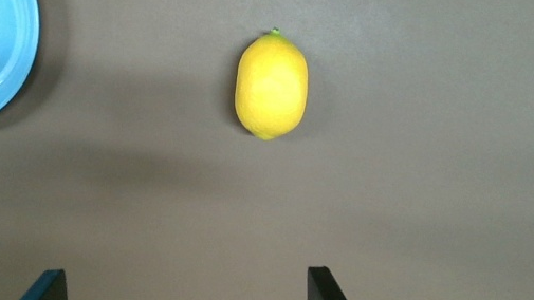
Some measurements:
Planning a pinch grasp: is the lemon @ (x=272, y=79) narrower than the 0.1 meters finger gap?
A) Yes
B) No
A
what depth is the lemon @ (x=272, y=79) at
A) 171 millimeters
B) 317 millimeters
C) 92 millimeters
B
